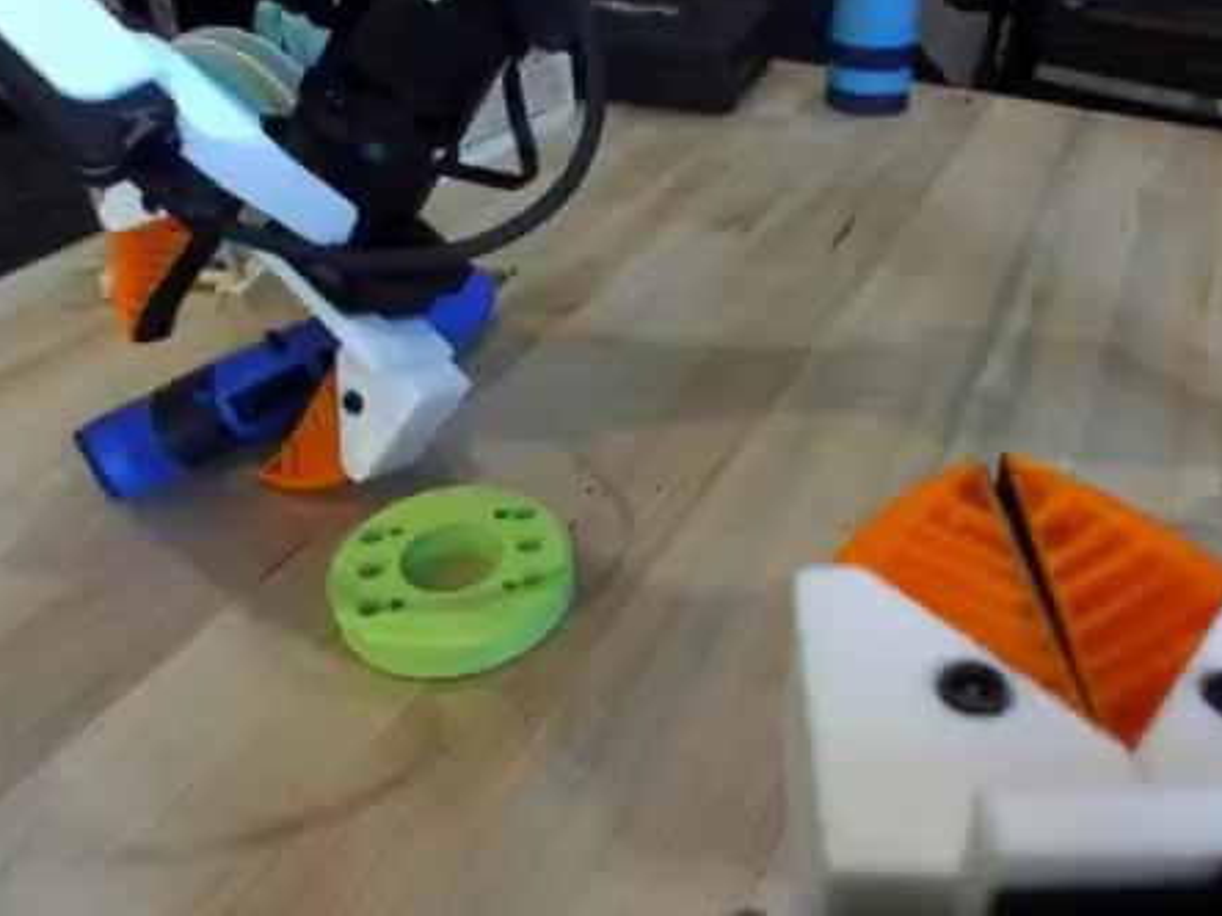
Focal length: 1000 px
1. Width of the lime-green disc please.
0.089 m
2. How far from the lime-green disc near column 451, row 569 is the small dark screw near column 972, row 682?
0.321 m
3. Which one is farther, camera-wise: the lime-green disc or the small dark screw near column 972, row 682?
the lime-green disc
